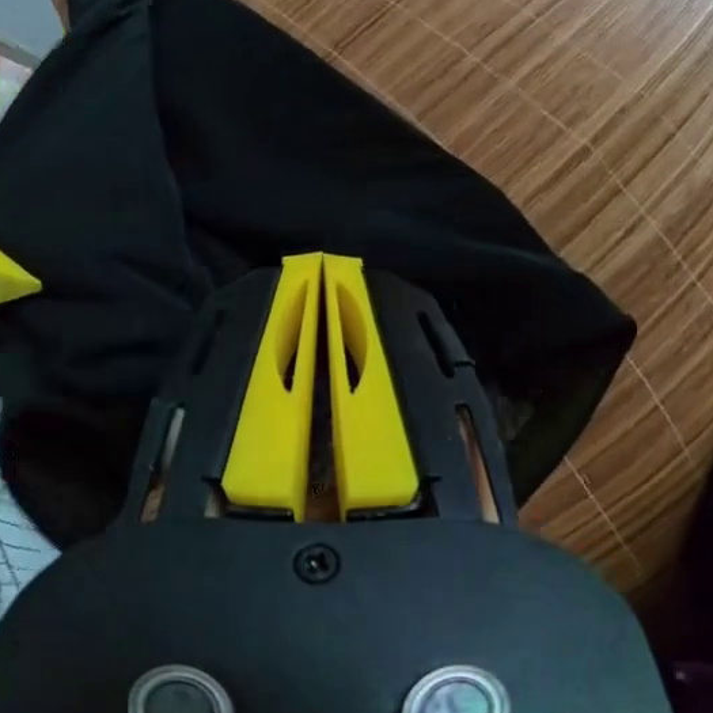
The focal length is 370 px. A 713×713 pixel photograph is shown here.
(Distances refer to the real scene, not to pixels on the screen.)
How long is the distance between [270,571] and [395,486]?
1.03 inches

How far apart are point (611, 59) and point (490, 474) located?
0.302 meters

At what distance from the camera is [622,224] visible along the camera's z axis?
0.664 ft

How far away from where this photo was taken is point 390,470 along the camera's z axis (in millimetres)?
69

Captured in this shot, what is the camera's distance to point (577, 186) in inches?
8.19

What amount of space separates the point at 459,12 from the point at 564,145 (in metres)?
0.141

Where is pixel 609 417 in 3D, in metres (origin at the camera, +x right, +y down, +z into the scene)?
(0.164, 0.047, 0.220)

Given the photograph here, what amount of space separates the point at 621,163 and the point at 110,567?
0.999 ft

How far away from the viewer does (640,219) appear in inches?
7.78

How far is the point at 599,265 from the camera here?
0.211 meters

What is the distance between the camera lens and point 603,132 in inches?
7.68

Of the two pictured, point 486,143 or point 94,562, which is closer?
point 94,562

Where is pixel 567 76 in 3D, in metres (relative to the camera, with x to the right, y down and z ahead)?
(0.158, -0.188, 0.196)

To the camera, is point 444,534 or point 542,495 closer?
point 444,534

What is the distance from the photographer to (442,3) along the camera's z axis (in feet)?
0.697

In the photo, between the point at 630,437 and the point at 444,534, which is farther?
the point at 630,437

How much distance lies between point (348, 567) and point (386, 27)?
0.346 metres

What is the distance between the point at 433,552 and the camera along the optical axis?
2.11 inches

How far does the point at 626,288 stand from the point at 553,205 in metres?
0.073

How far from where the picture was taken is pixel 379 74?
9.38 inches

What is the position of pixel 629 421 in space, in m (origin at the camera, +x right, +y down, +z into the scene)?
(0.179, 0.051, 0.215)
